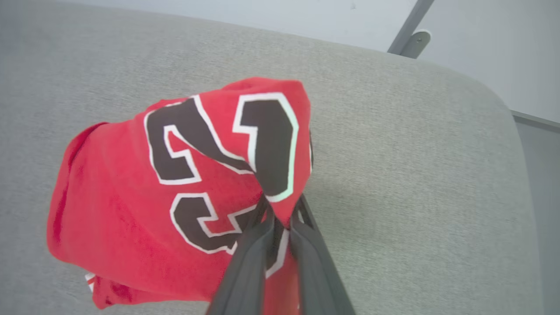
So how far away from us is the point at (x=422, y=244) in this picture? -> Estimated at 203 mm.
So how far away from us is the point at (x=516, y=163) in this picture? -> Estimated at 246 mm.
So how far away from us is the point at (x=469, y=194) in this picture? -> Estimated at 225 mm.
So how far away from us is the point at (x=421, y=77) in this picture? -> Estimated at 285 mm.
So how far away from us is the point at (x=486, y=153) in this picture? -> Estimated at 247 mm.
